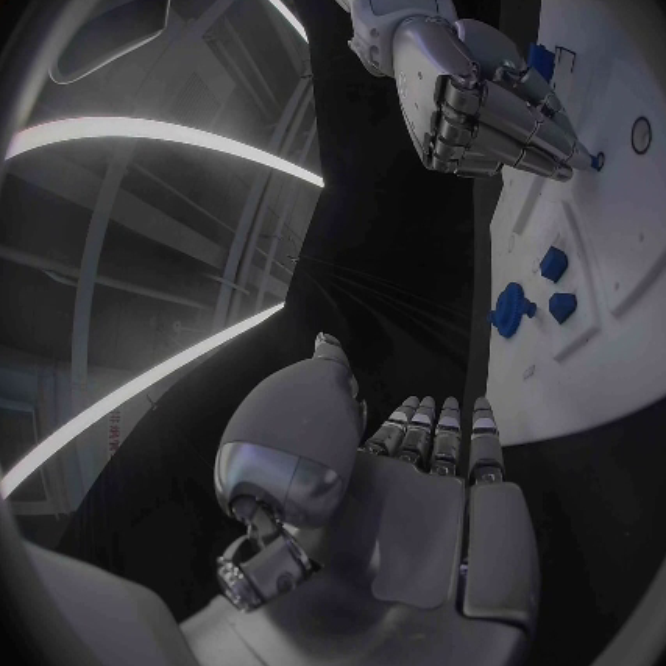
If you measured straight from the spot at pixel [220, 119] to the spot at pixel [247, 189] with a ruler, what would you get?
approximately 0.75 m
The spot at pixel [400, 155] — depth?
approximately 1.01 m
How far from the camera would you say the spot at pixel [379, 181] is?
approximately 1.17 m
